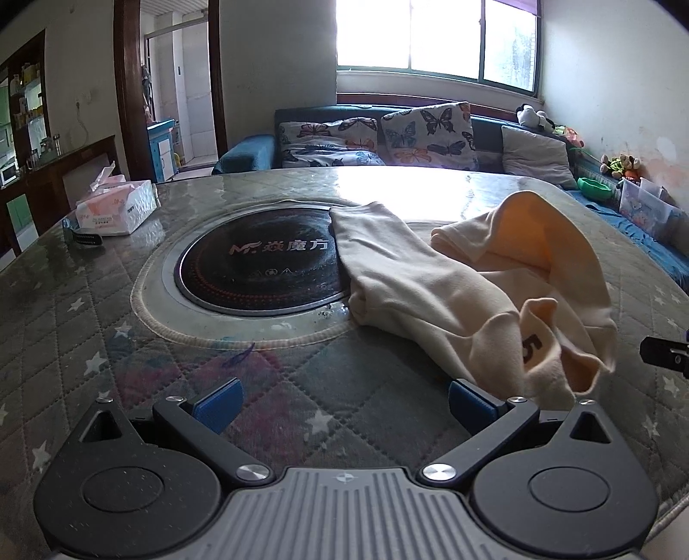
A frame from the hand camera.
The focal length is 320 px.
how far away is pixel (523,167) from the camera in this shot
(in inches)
71.1 inches.

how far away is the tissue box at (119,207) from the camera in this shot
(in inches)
14.6 inches.

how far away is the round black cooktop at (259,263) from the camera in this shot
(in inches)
12.7 inches.

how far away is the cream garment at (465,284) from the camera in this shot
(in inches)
9.0 inches.

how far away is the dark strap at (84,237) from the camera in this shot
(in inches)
14.3 inches.

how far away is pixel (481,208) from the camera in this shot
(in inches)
17.5 inches.

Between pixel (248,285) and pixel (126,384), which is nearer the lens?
Pixel (126,384).

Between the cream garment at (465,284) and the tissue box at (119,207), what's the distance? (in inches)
18.4 inches.

